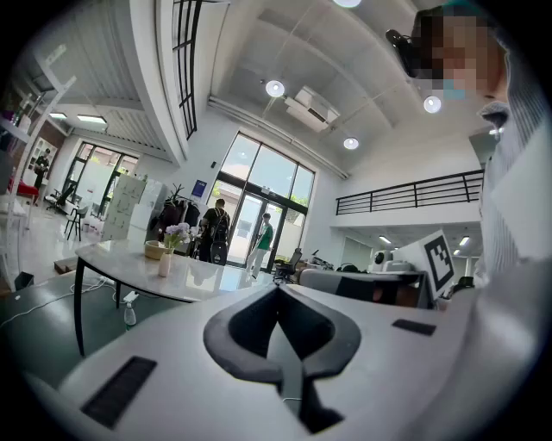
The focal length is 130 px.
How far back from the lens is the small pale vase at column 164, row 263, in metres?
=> 0.538 metres
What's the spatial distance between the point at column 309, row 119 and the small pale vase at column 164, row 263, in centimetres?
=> 499.3 centimetres
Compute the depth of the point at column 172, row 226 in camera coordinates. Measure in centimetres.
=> 58.5 centimetres
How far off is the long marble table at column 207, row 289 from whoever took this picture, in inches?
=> 24.0 inches
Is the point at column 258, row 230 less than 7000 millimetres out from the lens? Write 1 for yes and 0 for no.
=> 1
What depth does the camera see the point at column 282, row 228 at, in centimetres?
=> 460.6 centimetres
